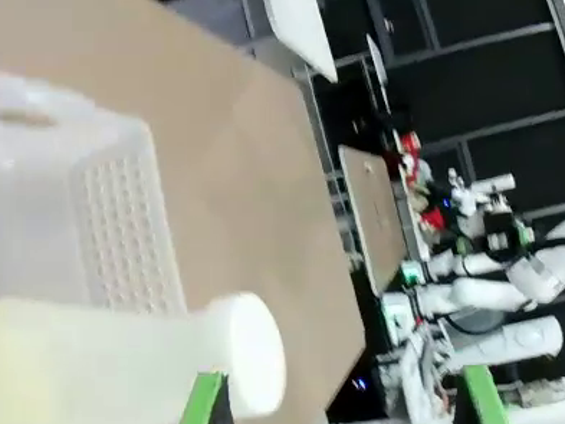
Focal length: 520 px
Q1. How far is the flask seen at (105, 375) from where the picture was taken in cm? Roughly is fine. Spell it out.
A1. Twenty-five centimetres

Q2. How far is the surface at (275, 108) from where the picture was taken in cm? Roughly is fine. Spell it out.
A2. Ninety-three centimetres

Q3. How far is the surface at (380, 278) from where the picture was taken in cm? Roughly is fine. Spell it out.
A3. Two hundred six centimetres

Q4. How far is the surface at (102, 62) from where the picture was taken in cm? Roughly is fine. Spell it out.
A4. Forty-five centimetres

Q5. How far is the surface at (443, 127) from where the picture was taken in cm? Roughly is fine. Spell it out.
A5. Four hundred fifty-seven centimetres

